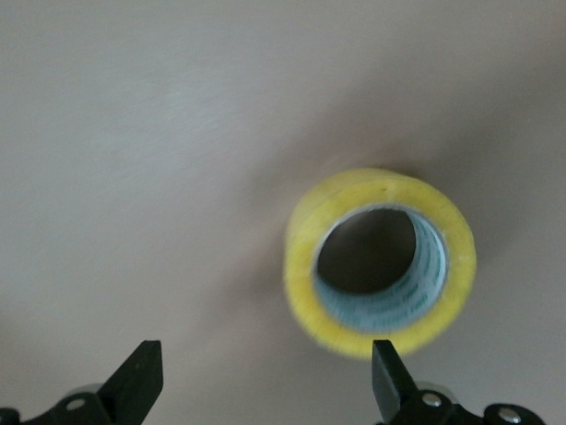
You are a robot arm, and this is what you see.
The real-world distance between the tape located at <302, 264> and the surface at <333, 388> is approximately 14cm.
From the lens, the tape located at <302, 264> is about 19cm away.
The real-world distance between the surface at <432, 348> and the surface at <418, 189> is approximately 15cm.
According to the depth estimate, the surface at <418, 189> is 18cm from the camera.
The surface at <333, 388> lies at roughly 27cm from the camera.
